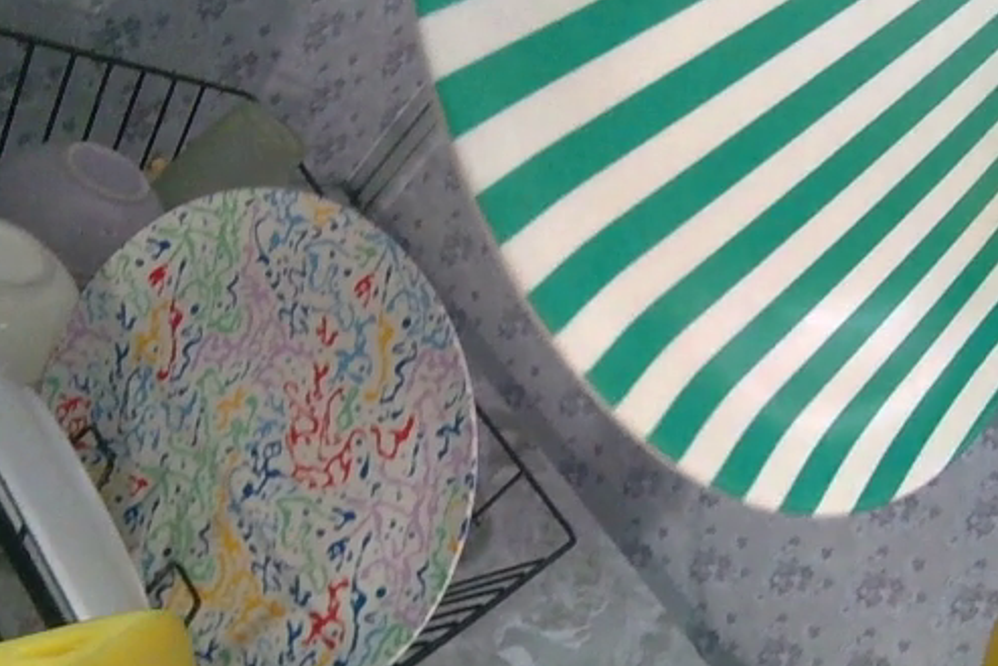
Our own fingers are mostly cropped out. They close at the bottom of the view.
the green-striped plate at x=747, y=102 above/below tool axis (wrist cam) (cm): up: 4.6
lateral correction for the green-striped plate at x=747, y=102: right
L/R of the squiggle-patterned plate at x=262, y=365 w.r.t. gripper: left
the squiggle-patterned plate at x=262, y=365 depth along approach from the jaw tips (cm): 27.5
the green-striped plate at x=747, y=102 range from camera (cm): 18.4
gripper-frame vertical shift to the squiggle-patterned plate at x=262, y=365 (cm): down: 9.8
